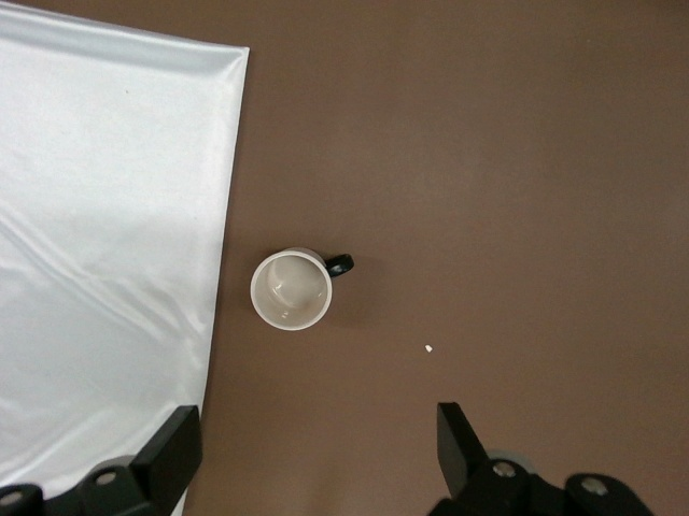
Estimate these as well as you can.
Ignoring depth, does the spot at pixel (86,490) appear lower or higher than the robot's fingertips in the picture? Lower.
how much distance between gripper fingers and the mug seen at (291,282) Around 410 millimetres.
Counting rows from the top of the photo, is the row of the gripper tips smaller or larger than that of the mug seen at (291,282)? Larger.
